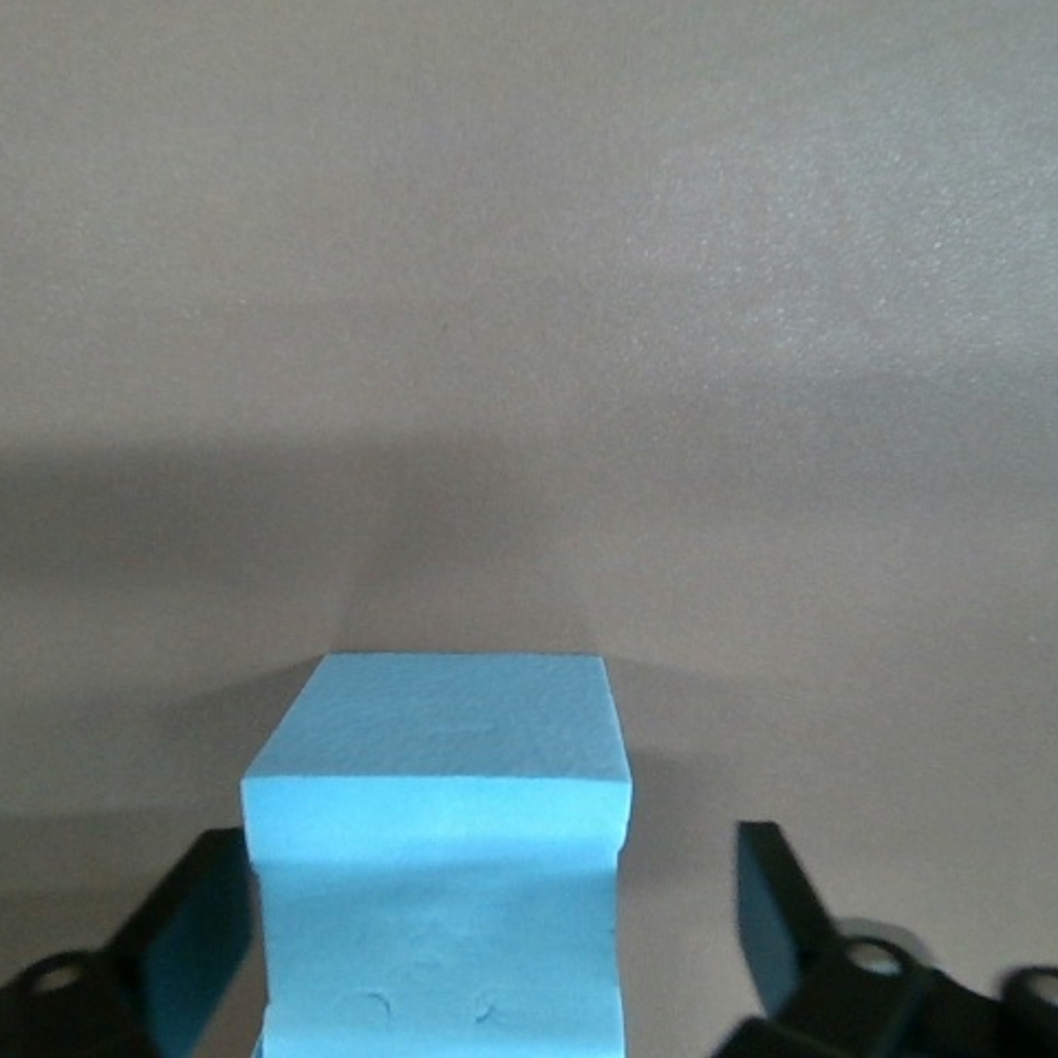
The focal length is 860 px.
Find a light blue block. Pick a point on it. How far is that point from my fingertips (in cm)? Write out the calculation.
Where the fingertips would meet: pixel (493, 842), depth ~ 16.4 cm
Light blue block: pixel (439, 799), depth ~ 12.8 cm
Forward = object depth - fingertip depth = 12.8 - 16.4 = -3.6 cm
Right of the fingertips ~ -0.6 cm
Down from the fingertips ~ -2.0 cm
Distance = sqrt(forward**2 + right**2 + down**2) = sqrt((-3.6)**2 + (-0.6)**2 + (-2.0)**2) = 4.2 cm
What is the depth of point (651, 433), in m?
0.178
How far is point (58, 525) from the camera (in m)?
0.179
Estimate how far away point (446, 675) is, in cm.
17.3
